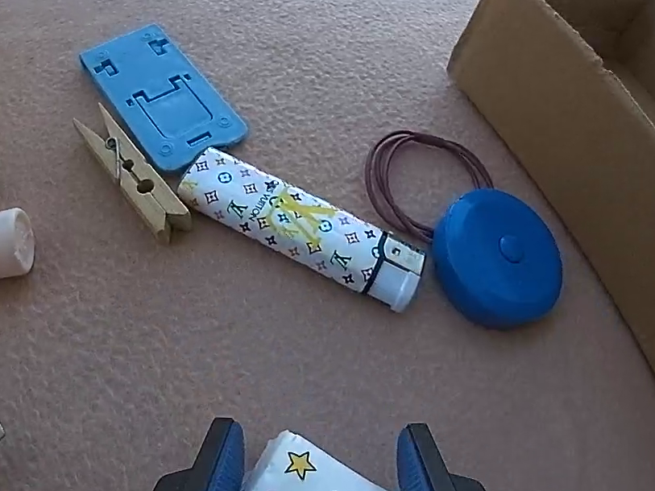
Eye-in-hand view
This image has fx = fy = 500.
Q1. To pass between the patterned white cylinder located at 302,229 and the blue tape measure without going around either, which side of the blue tape measure should the fingers skim past, left or right?
(1) right (2) left
A1. 2

Q2. With zero at the image's left edge, would a horizontal ruler reading at the blue tape measure exceed one at the patterned white cylinder located at 302,229?
(1) yes (2) no
A2. 1

